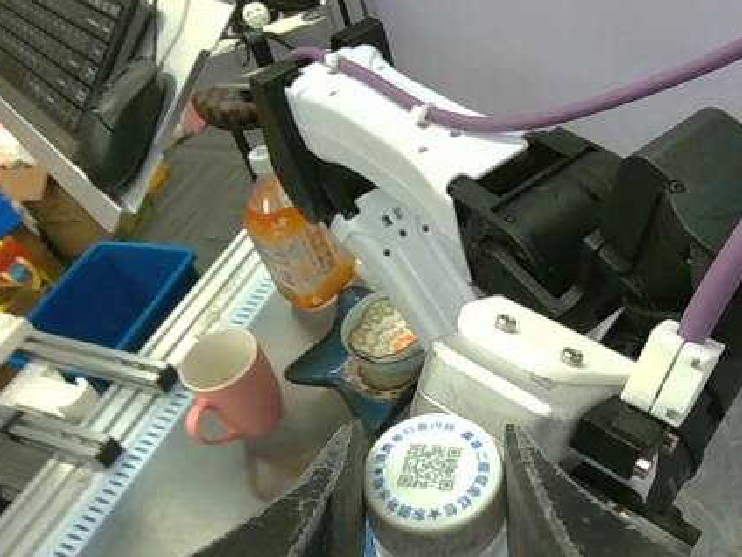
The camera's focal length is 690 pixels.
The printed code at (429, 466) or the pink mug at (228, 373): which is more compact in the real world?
the printed code
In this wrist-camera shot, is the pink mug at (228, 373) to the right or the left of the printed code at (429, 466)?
left
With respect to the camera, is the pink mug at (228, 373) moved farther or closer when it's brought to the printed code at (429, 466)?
closer
